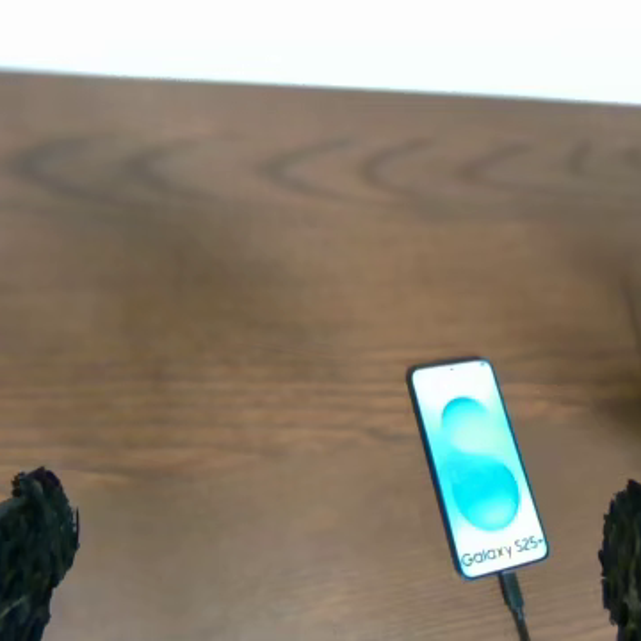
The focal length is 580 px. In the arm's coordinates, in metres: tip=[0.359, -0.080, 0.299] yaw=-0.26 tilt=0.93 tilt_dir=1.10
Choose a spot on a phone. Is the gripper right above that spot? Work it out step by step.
Phone: pixel (488, 510)
Spot straight below the gripper: (196, 577)
Gap right in the image ≈ 0.206 m
Gap up in the image ≈ 0.050 m
Image right, in the arm's axes = (cos(yaw), sin(yaw)) = (cos(-0.26), sin(-0.26)) = (0.966, -0.257)
Image up, in the arm's axes = (-sin(yaw), cos(yaw)) = (0.257, 0.966)
Move = gap right × image right + gap up × image up = 0.206 × (0.966, -0.257) + 0.050 × (0.257, 0.966) = (0.212, -0.005) m
New position = tip + move = (0.359, -0.080) + (0.212, -0.005) = (0.571, -0.085) m
Length of the move = √(0.212² + (-0.005)²) = 0.212 m
Lined up (within 0.02 m)? 0.212 ≥ 0.02, so no
